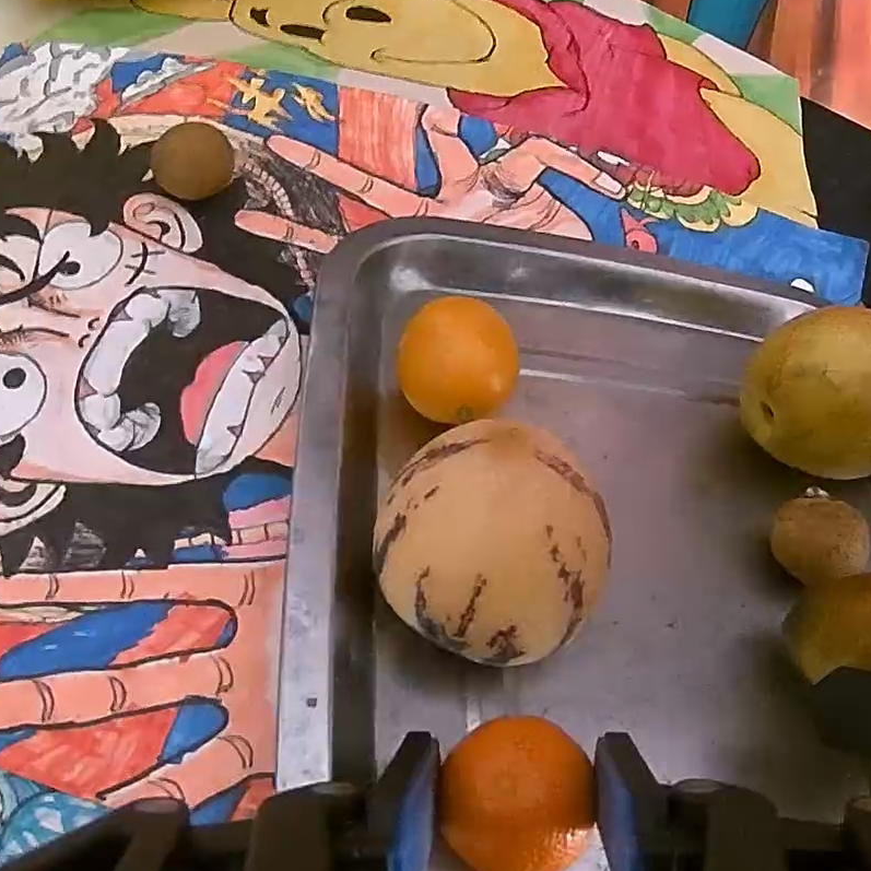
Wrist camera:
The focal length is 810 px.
Sliding the large yellow fruit @ <494, 537> straight sideways in the image until it meets the small brown fruit @ <822, 537>, which direction would it travel: right or left?
Answer: right
After the wrist spins the camera 360 degrees about its viewing axis, where does the metal tray @ <633, 344> appear, right or left?
Answer: right
If this photo were cropped to just its right half, would most of the small brown fruit @ <822, 537> survive the crop?
Answer: yes
